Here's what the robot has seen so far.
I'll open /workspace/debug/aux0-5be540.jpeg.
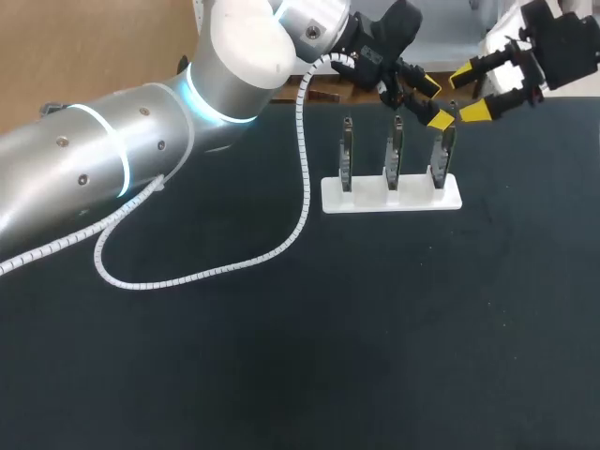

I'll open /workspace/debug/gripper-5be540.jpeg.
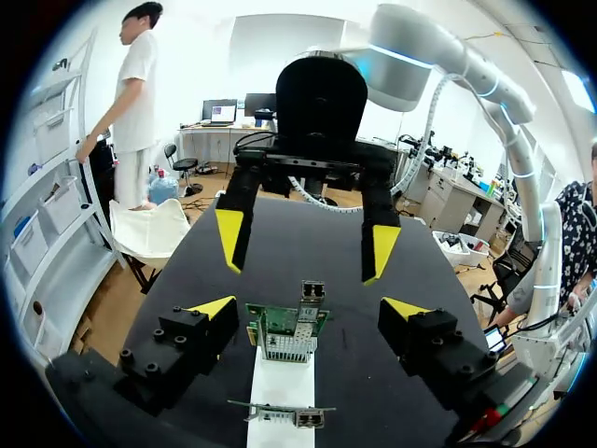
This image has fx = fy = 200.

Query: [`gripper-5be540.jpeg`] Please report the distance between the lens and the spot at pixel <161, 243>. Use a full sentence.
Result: The spot at pixel <161, 243> lies at roughly 91 centimeters from the camera.
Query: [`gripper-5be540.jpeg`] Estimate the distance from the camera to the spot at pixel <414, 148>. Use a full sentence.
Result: The distance from the camera to the spot at pixel <414, 148> is 195 centimeters.
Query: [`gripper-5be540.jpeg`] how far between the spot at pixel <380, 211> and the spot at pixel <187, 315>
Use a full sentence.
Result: Going straight from the spot at pixel <380, 211> to the spot at pixel <187, 315> covers 14 centimeters.
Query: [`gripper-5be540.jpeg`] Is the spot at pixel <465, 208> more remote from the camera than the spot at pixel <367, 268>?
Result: yes
